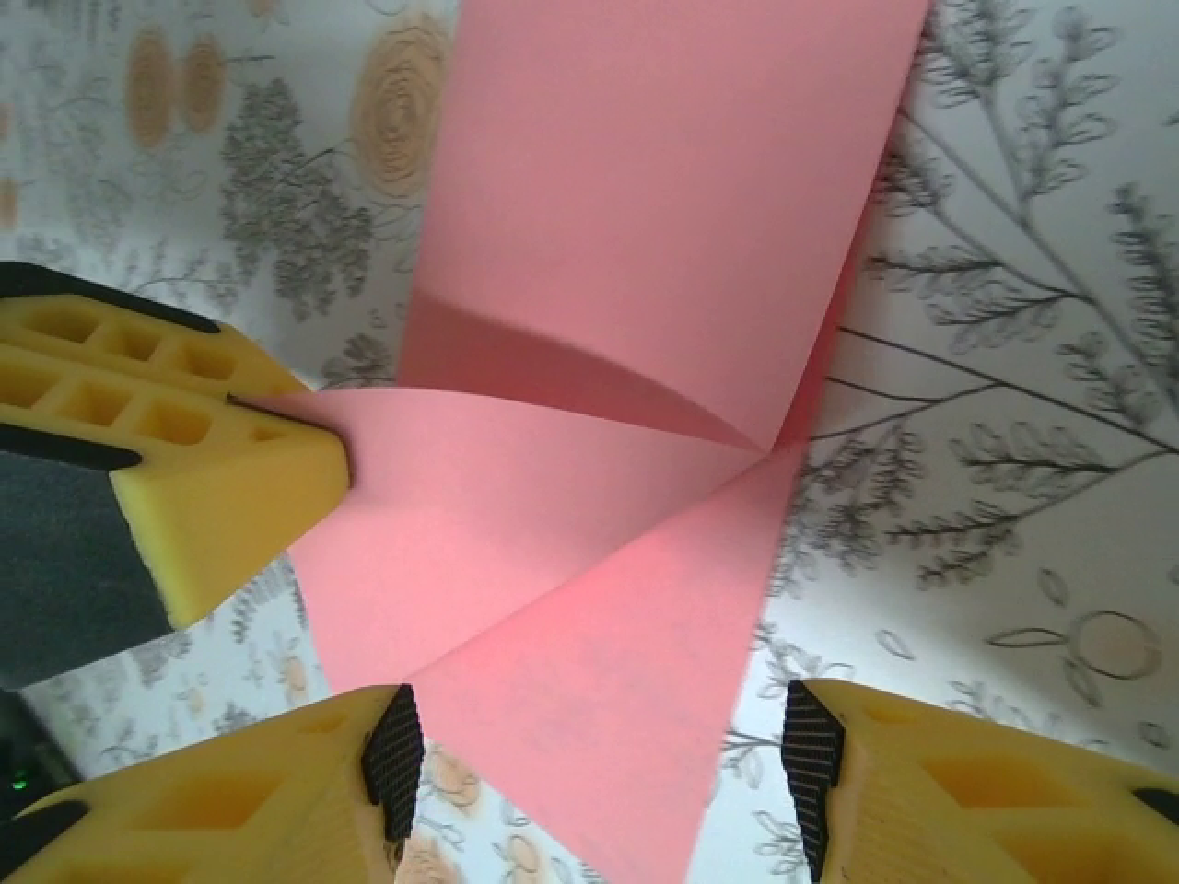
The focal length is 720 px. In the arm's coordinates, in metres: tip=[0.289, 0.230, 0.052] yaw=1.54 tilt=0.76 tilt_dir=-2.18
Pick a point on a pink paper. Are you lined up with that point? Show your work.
Pink paper: pixel (653, 170)
Spot straight below the gripper: (747, 634)
Offset right in the image ≈ -0.017 m
Offset up in the image ≈ 0.083 m
Image right, in the arm's axes = (cos(yaw), sin(yaw)) = (cos(1.54), sin(1.54)) = (0.031, 1.000)
Image up, in the arm's axes = (-sin(yaw), cos(yaw)) = (-1.000, 0.031)
Move = offset right · image right + offset up · image up = -0.017 · (0.031, 1.000) + 0.083 · (-1.000, 0.031) = (-0.084, -0.014) m
New position = tip + move = (0.289, 0.230) + (-0.084, -0.014) = (0.205, 0.216) m
Length of the move = √((-0.084)² + (-0.014)²) = 0.085 m
Lined up (within 0.02 m)? 0.085 ≥ 0.02, so no
